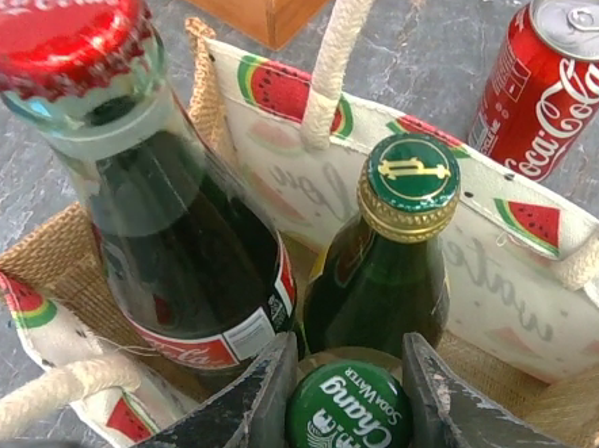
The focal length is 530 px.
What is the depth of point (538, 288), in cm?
21.9
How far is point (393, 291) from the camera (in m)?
0.18
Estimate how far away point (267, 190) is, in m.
0.27
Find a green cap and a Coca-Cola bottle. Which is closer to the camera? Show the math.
Green cap: at (348, 409), depth ≈ 10.6 cm
Coca-Cola bottle: at (54, 23), depth ≈ 7.6 cm
Depths: 7.6 < 10.6
Closer: Coca-Cola bottle
